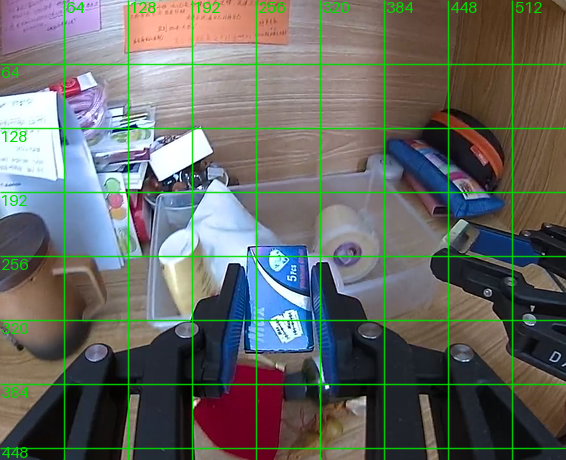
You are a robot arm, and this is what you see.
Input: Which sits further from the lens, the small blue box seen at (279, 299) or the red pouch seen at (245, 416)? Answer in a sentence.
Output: The farther one is the red pouch.
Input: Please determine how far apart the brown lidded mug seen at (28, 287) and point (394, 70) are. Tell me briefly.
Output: Around 53.2 cm.
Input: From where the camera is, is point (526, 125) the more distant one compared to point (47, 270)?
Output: Yes
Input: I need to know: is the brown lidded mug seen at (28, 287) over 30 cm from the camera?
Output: No
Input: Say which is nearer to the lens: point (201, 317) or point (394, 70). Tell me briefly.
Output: Should be point (201, 317).
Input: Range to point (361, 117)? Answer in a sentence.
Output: I'd estimate 45.0 cm.
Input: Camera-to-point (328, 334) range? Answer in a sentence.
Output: Point (328, 334) sits about 8.3 cm away.
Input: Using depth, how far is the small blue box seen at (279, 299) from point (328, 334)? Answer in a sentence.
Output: They're about 3.8 cm apart.
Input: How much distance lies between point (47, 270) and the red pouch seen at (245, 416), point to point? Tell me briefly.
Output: Close to 18.3 cm.
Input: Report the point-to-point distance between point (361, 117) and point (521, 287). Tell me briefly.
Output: roughly 39.8 cm
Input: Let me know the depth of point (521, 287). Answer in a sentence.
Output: It's roughly 11.1 cm from the lens.
